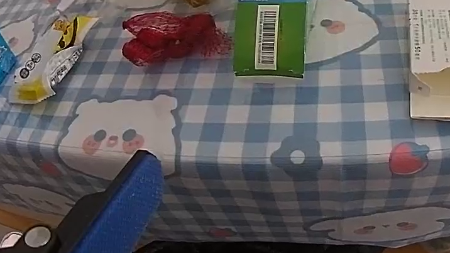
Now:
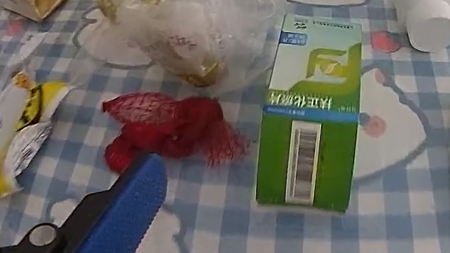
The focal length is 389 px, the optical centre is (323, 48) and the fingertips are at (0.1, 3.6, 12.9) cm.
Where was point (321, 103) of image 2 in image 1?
out of view
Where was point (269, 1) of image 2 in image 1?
out of view
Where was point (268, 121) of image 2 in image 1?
[241, 7]
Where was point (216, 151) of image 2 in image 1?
[209, 49]
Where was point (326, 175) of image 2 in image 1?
[284, 44]
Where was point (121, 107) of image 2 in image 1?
[137, 24]
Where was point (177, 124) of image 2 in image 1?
[180, 31]
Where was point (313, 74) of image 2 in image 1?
out of view
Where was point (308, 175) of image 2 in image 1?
[271, 45]
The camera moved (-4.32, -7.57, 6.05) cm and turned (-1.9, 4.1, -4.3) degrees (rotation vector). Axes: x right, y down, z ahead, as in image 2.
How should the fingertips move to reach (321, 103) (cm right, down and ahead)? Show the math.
Match in image 1: out of view, so can't triangulate
Estimated depth ≈ 19.4 cm
Right of the camera = (x − centre x) × depth ÷ focal length = (321 − 323) × 19.4 ÷ 389 = -0.1 cm
Down from the camera = (y − centre y) × depth ÷ focal length = (103 − 48) × 19.4 ÷ 389 = 2.7 cm
Offset = (right, down, depth) − fingertips = (-0.1, 2.7, 19.4) − (0.1, 3.6, 12.9) = (-0.2, -0.9, 6.5) cm
Between the fingers? no
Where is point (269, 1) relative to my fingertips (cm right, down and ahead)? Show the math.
Match in image 1: out of view, so can't triangulate
Estimated depth ≈ 24.8 cm
Right of the camera = (x − centre x) × depth ÷ focal length = (269 − 323) × 24.8 ÷ 389 = -3.4 cm
Down from the camera = (y − centre y) × depth ÷ focal length = (1 − 48) × 24.8 ÷ 389 = -3.0 cm
Offset = (right, down, depth) − fingertips = (-3.4, -3.0, 24.8) − (0.1, 3.6, 12.9) = (-3.5, -6.6, 11.9) cm
Between the fingers? no
